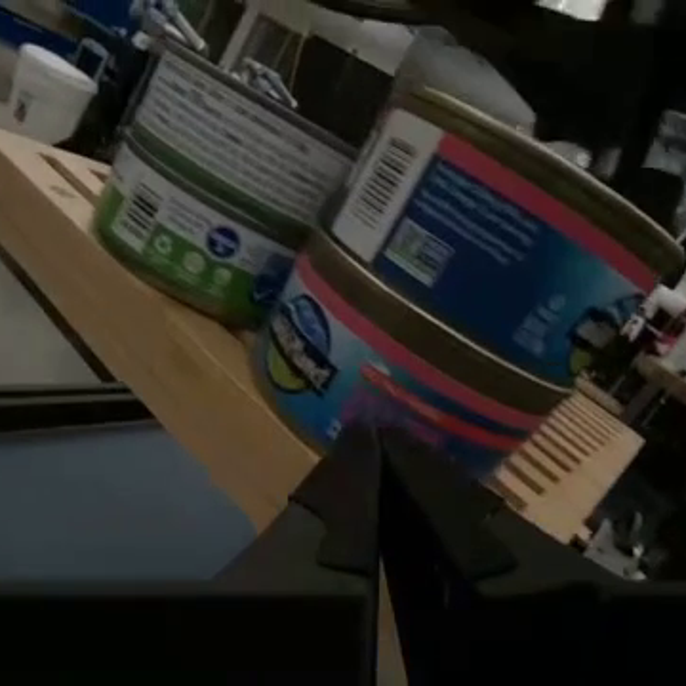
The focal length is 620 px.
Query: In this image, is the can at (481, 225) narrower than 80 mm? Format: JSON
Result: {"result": true}
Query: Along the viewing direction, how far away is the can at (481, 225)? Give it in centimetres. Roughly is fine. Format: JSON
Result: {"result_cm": 13}
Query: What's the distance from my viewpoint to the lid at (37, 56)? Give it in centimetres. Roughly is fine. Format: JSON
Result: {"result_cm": 341}
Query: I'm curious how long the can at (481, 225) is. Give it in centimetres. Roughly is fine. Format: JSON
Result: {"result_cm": 7}
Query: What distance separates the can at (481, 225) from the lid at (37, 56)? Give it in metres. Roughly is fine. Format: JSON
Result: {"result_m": 3.99}
